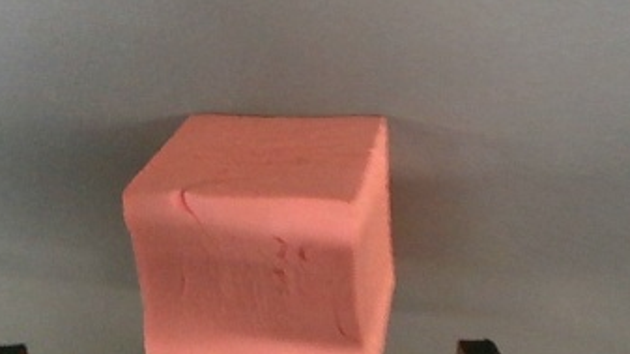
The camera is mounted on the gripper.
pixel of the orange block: (264, 261)
